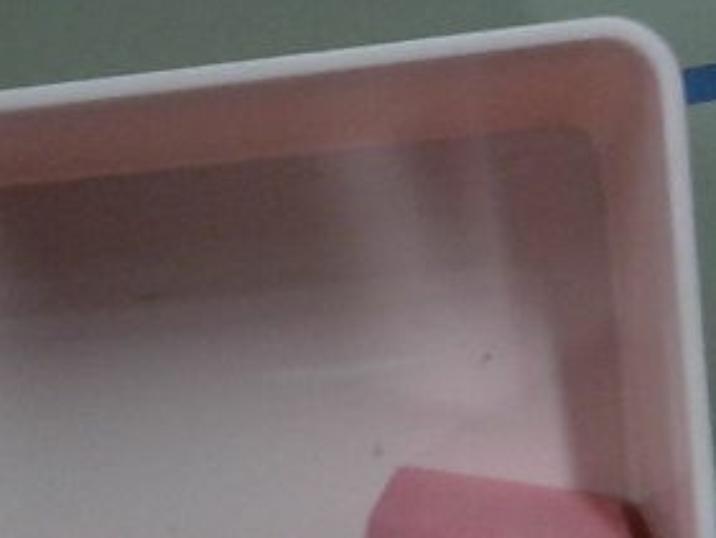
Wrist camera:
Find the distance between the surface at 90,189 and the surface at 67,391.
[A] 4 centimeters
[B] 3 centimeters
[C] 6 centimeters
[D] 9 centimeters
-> C
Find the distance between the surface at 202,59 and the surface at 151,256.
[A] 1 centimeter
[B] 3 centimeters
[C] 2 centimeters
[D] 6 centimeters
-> D
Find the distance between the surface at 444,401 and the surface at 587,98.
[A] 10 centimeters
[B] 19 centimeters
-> A
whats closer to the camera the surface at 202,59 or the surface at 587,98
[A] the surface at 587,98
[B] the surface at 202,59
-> A
